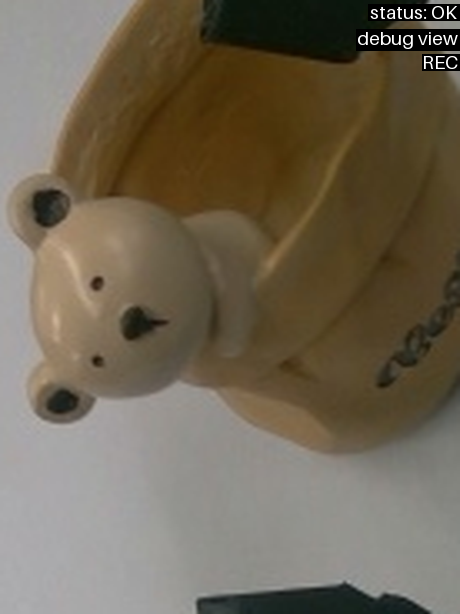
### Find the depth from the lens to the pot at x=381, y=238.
In this image, the depth of the pot at x=381, y=238 is roughly 0.116 m.

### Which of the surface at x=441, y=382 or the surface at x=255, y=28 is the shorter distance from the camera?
Depth-wise, of the surface at x=441, y=382 and the surface at x=255, y=28, the nearer is the surface at x=255, y=28.

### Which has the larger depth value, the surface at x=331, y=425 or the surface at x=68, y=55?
Measured from the camera, the farther of the surface at x=331, y=425 and the surface at x=68, y=55 is the surface at x=68, y=55.

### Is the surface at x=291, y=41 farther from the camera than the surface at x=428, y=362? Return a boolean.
False

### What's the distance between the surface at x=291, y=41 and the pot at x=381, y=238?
The segment joining the surface at x=291, y=41 and the pot at x=381, y=238 has a length of 0.033 m.

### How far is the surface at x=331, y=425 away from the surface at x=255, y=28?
The surface at x=255, y=28 lies at a distance from the surface at x=331, y=425 of about 0.079 m.

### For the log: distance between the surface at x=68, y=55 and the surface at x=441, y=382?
A string stretched from the surface at x=68, y=55 to the surface at x=441, y=382 would measure 0.215 m.

